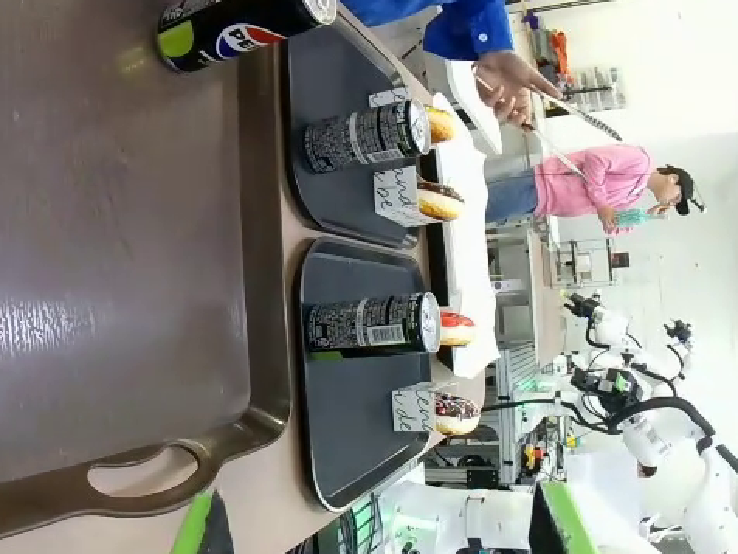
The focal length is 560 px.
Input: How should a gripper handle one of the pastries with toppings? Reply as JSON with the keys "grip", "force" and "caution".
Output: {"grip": "hold it by the sides of the bread", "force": "gentle", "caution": "avoid squashing it or smearing the topping"}
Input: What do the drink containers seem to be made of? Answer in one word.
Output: Metal
Input: camera to the brown tray at x=67, y=252 distance pls
In cm, please. Return JSON.
Output: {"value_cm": 27.8}
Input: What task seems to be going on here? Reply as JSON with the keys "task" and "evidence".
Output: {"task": "setting out or serving food and drinks on trays", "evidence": "pastries, cans and handwritten notes are placed by the trays, and a person nearby is holding tongs"}
